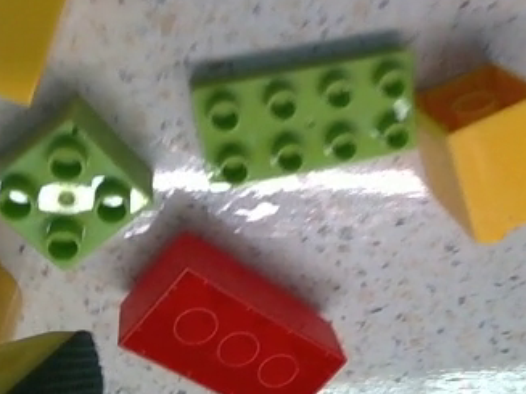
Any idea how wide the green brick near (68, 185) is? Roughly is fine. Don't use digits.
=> three centimetres
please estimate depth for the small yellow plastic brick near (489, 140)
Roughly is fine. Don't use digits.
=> seventeen centimetres
